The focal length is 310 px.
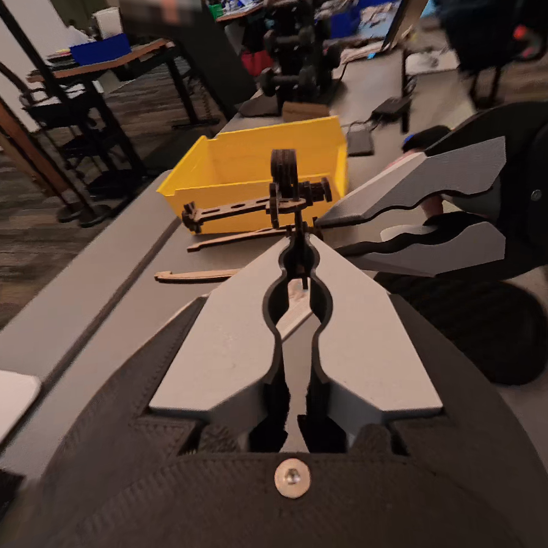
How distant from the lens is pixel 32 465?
353mm

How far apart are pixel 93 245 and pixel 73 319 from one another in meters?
0.195

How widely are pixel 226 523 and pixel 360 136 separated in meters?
0.814

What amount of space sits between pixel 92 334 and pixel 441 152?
0.498m

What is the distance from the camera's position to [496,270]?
0.163 m

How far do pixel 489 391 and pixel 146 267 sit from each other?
546mm

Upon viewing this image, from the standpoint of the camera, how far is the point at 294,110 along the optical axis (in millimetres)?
778

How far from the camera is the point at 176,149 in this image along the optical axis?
2.895 m

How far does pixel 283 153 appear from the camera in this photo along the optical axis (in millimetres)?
143

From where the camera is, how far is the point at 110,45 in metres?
1.891

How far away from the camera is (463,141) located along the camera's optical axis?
0.139 m

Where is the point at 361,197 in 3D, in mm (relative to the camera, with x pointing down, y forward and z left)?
(-41, 153, -47)

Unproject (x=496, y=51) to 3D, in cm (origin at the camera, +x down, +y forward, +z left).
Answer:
(-111.4, 137.3, -111.5)

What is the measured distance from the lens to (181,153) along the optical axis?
2.799m

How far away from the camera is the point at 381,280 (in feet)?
1.224

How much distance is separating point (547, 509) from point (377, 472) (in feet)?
0.091

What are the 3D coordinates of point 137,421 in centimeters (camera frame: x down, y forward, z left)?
(3.0, 6.6, 2.7)
